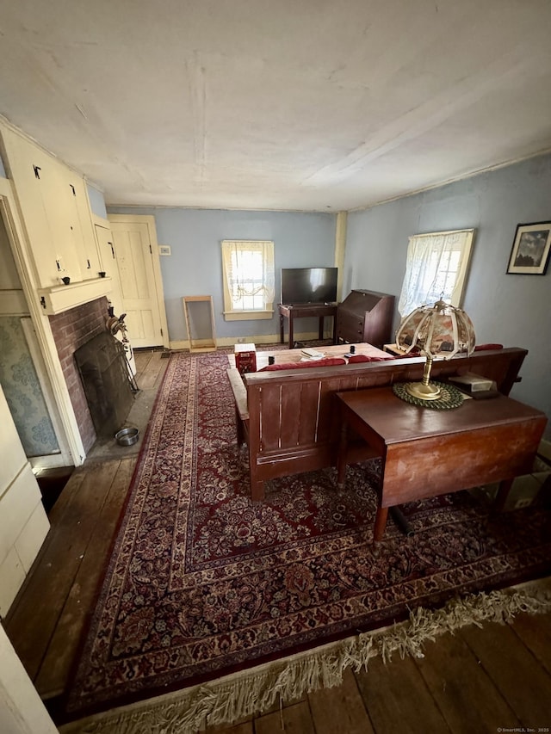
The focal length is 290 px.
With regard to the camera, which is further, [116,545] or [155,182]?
[155,182]

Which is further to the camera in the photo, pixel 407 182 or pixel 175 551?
pixel 407 182

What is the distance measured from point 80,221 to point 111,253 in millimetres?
1025

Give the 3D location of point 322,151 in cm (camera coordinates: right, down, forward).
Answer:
(37, -170, 229)

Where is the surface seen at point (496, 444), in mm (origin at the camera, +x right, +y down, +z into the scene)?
(1159, 407, 1521)

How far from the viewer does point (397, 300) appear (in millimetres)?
4219

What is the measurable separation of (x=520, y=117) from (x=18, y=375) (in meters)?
3.64

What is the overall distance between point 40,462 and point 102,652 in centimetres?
158

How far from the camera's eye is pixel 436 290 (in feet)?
11.2

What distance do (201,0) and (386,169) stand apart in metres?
2.31

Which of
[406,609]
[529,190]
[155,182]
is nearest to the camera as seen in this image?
[406,609]

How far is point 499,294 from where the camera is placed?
2721 mm

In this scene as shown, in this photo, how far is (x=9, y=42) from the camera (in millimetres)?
1126

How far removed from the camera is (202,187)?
3381mm

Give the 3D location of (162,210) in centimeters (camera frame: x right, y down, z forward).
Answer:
(-177, -245, 452)

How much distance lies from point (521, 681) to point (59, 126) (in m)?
3.62

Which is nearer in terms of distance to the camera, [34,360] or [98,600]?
[98,600]

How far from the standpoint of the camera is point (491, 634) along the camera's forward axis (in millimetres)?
1235

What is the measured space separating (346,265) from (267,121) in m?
3.87

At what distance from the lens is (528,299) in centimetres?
249

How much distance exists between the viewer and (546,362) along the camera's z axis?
239cm

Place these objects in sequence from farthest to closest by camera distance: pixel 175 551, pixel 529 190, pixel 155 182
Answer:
pixel 155 182
pixel 529 190
pixel 175 551

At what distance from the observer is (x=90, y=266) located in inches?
111
